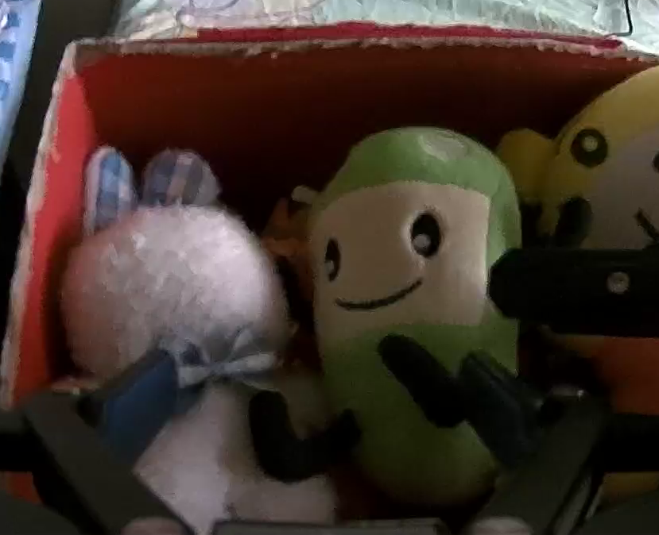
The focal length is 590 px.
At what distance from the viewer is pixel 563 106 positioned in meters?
0.242

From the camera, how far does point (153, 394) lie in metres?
0.121

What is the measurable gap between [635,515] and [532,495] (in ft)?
0.047

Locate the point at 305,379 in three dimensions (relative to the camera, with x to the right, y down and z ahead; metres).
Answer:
(-0.008, 0.037, 0.191)

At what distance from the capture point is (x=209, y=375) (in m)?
0.167

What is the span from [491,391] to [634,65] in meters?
0.186

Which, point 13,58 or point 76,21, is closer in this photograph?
point 13,58

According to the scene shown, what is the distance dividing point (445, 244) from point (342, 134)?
9.2cm

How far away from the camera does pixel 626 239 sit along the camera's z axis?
0.645 ft

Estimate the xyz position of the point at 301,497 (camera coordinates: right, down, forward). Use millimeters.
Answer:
(-8, 67, 163)

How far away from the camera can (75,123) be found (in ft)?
0.663

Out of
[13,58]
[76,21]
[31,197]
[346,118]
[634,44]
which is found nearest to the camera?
[31,197]

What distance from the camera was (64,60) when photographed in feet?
0.623

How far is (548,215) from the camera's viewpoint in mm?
226

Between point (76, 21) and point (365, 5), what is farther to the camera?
point (76, 21)

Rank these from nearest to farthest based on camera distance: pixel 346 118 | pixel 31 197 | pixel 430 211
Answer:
1. pixel 31 197
2. pixel 430 211
3. pixel 346 118

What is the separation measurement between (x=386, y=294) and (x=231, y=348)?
4.9 centimetres

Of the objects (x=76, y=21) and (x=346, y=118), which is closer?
(x=346, y=118)

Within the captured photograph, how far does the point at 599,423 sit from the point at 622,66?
19.4 cm

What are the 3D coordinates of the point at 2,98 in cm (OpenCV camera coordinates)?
(-24.4, -12.1, 38.1)

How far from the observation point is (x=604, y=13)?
1.597ft

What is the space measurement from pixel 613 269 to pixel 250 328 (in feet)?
0.340

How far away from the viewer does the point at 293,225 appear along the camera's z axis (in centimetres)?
26.3
